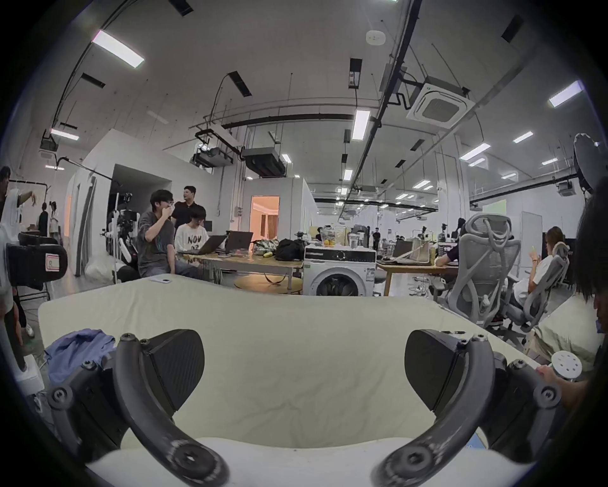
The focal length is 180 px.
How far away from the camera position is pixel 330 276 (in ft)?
4.726

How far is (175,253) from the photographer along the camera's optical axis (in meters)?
1.578

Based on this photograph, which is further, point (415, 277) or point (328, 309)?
point (415, 277)

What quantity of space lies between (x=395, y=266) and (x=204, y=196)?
6061 millimetres

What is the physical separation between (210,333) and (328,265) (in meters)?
1.043

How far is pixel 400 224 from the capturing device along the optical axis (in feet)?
24.503

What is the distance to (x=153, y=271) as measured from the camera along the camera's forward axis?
4.133 ft

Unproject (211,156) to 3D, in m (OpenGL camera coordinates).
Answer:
(-3.042, 2.868, -4.970)

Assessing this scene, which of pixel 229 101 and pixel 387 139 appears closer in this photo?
pixel 229 101

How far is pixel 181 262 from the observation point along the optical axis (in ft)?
5.043

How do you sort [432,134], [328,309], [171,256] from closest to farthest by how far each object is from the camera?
[328,309], [171,256], [432,134]

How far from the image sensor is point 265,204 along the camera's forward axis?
260.59 inches

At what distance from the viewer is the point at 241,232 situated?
170.1cm

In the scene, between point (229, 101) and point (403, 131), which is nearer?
point (229, 101)

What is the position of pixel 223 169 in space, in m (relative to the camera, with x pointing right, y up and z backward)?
(-2.984, 2.742, -5.889)

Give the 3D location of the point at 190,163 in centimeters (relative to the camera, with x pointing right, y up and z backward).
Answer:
(-361.4, 254.9, -463.4)

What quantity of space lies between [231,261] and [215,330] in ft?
2.559

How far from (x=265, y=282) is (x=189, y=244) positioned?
980 millimetres

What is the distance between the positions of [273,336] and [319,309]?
13.93 inches

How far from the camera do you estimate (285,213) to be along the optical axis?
21.321ft

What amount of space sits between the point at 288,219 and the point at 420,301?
5824mm

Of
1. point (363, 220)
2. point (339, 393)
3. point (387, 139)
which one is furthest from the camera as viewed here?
point (363, 220)

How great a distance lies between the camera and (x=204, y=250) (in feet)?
4.472
